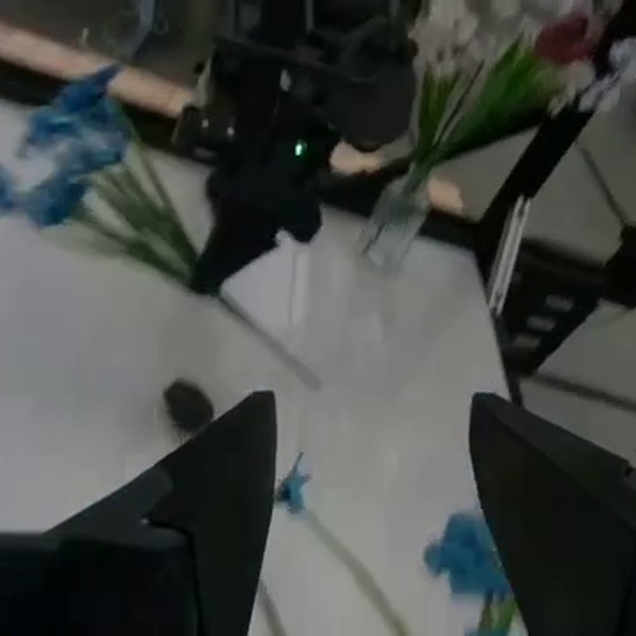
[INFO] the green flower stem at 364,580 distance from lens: 44.0 centimetres
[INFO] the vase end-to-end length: 13.1 centimetres
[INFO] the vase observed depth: 68.1 centimetres
